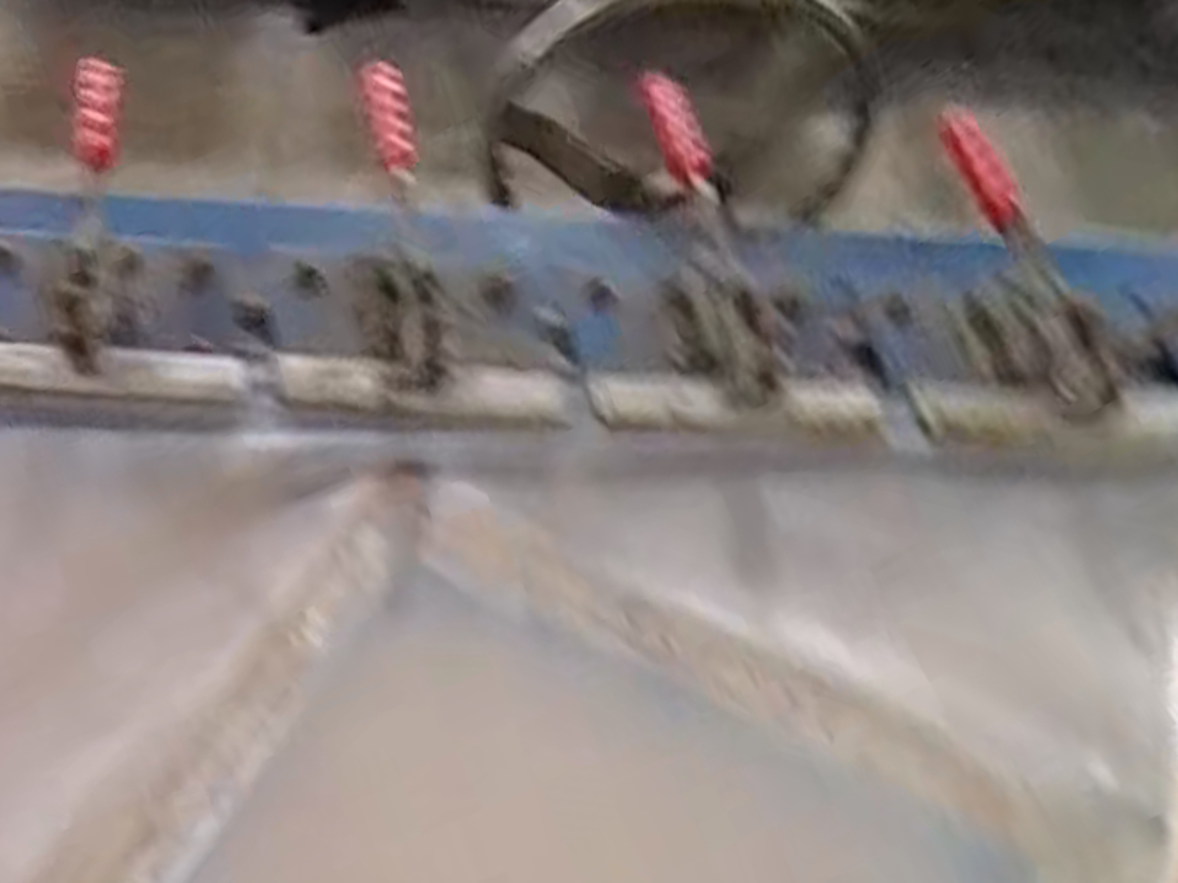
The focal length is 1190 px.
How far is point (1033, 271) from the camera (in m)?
0.63
